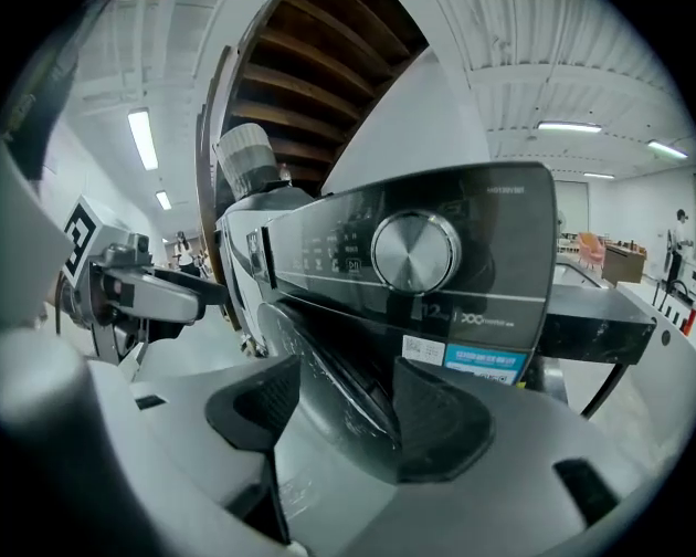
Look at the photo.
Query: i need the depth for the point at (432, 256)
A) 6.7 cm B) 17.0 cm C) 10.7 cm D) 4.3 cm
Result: C)
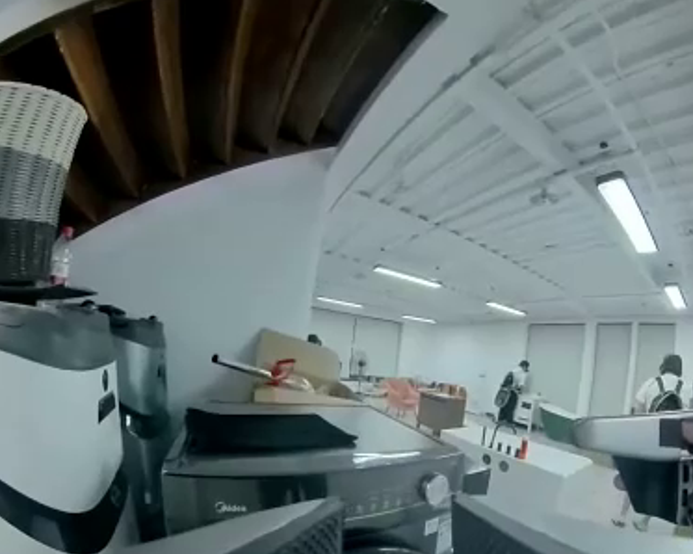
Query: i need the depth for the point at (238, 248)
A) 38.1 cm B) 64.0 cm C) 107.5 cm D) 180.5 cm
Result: D)
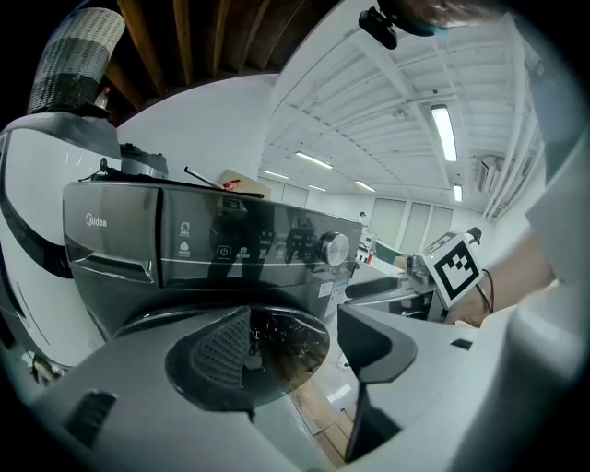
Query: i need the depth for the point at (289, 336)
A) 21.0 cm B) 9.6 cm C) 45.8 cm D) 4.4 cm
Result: A)
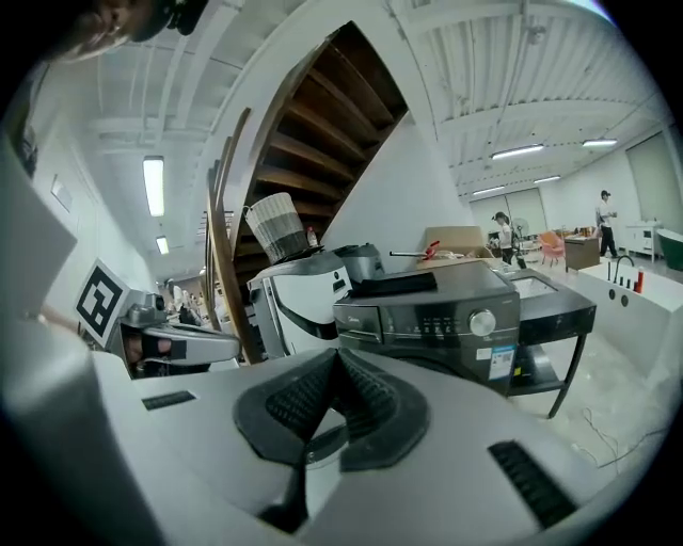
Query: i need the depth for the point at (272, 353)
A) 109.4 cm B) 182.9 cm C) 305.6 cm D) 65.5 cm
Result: A)
